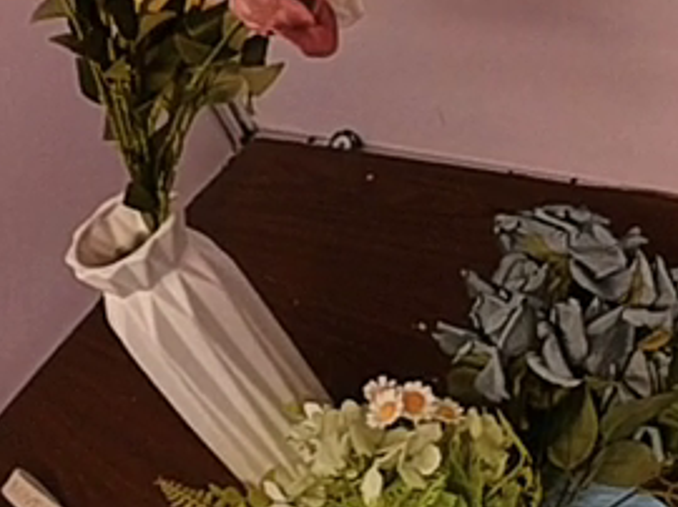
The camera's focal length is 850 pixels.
1. I need the actual distance from the spot at pixel (305, 264) to the spot at pixel (239, 194), not the on-screen one. [centimetres] Reply in plain English.
Looks like 16.7 centimetres.
2. Does the gap between the lens and the spot at pixel (305, 264) exceed 180 centimetres? (Y/N)
N
3. The spot at pixel (239, 194) is how far from the camera? [centimetres] Reply in plain English.
I'd say 88.7 centimetres.
4. Which is the far one, the spot at pixel (28, 304) or the spot at pixel (234, 422)? Reply in plain English.
It would be the spot at pixel (28, 304).
